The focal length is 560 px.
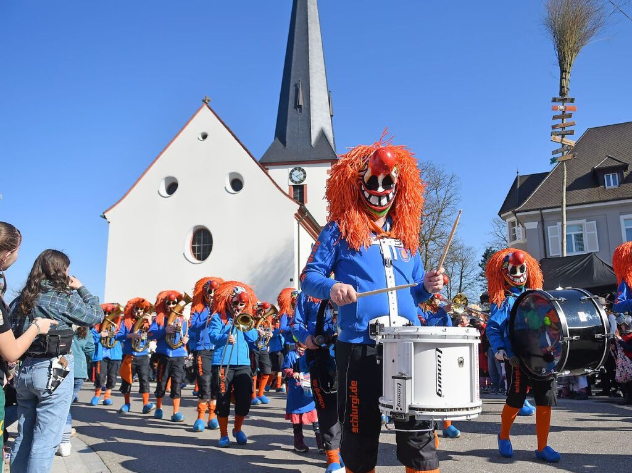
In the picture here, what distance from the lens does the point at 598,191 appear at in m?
30.9

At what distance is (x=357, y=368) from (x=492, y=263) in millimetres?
3995

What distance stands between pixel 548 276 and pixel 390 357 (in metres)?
15.6

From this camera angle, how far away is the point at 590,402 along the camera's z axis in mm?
10602

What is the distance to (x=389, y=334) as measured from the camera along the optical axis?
3.16 m

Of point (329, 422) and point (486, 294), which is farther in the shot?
point (486, 294)

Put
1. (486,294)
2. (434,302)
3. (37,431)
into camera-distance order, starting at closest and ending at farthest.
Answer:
1. (37,431)
2. (434,302)
3. (486,294)

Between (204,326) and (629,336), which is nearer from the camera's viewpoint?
(629,336)

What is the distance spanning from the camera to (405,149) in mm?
4031

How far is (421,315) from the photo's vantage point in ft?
25.3

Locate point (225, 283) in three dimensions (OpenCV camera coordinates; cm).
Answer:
(-137, 71, 851)

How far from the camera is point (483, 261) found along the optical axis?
65750mm

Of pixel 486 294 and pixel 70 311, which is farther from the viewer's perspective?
pixel 486 294

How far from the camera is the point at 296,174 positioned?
127 ft

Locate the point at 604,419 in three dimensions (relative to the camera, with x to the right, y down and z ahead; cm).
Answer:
(419, 266, 817)

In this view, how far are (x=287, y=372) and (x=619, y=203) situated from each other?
1129 inches

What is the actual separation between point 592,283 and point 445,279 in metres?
14.0

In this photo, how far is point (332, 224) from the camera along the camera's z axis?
3.78 meters

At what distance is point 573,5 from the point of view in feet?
62.0

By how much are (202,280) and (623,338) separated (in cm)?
664

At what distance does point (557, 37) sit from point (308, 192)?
807 inches

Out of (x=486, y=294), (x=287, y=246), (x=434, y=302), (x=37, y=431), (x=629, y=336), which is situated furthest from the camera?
(x=287, y=246)

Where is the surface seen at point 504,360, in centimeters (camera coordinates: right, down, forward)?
(194, 128, 579)
